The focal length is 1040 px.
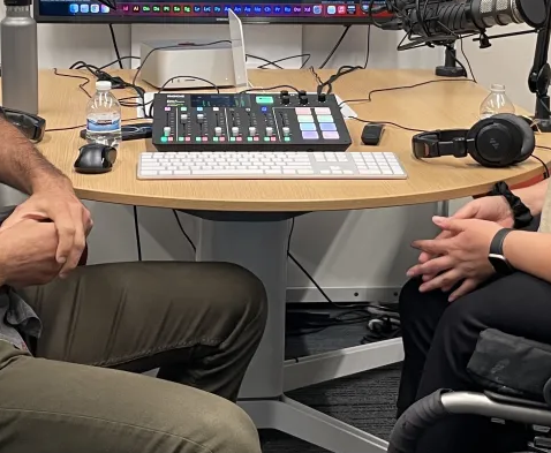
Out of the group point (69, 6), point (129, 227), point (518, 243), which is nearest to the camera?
point (518, 243)

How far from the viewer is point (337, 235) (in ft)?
9.78

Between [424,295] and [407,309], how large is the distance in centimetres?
6

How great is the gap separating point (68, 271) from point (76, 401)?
359 millimetres

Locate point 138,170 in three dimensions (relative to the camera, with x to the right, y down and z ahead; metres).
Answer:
(-0.23, -0.09, 1.70)

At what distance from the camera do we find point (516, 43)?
281 cm

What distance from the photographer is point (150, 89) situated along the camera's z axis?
2.30m

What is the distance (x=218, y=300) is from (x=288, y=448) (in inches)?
30.4

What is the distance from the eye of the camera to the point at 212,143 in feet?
5.95

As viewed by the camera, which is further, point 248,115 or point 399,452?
point 248,115

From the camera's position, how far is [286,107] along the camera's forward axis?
76.8 inches

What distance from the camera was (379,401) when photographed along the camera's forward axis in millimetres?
2570

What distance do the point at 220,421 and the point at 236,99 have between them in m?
0.78

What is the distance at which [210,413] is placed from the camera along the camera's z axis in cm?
137

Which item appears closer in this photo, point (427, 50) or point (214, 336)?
point (214, 336)

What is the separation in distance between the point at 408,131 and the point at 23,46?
0.76m

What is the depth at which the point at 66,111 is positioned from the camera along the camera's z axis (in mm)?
2128

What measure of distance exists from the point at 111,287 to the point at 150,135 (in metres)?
0.33

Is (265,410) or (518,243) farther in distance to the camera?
(265,410)

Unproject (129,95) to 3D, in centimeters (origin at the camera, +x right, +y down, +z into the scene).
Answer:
(-32, -29, 224)

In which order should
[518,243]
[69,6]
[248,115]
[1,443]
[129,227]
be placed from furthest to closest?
[129,227], [69,6], [248,115], [518,243], [1,443]

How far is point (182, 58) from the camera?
2284mm

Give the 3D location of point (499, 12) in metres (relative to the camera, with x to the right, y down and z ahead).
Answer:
(0.38, -0.36, 1.73)
